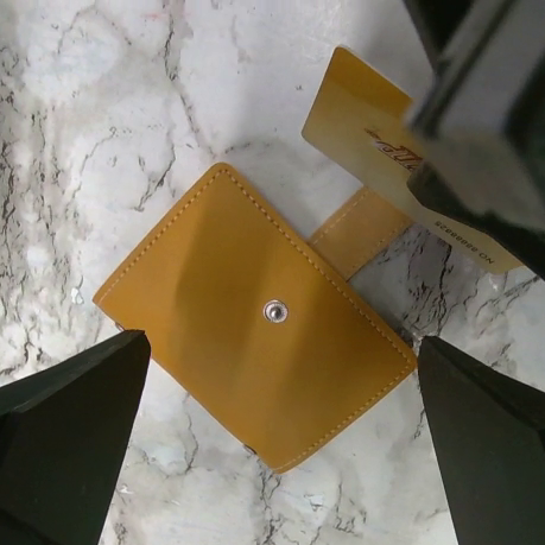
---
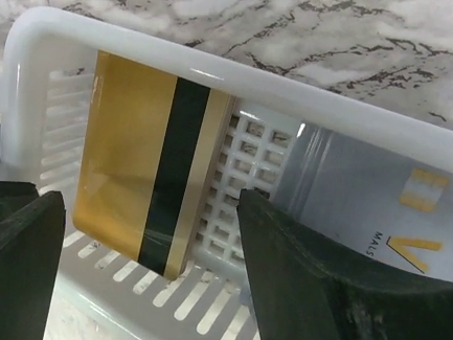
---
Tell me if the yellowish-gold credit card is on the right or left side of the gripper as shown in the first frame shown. Right
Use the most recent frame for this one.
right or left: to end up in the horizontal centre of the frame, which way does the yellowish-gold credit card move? Right
